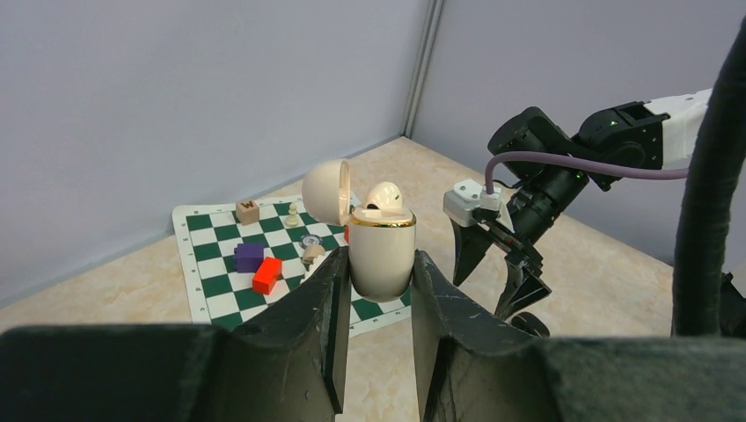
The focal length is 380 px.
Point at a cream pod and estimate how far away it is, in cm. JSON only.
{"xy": [382, 221], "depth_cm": 11.8}
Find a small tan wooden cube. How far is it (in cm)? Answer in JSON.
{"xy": [247, 208], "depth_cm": 64.4}
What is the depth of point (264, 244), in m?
0.623
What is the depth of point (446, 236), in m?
0.730
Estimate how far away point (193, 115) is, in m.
0.575
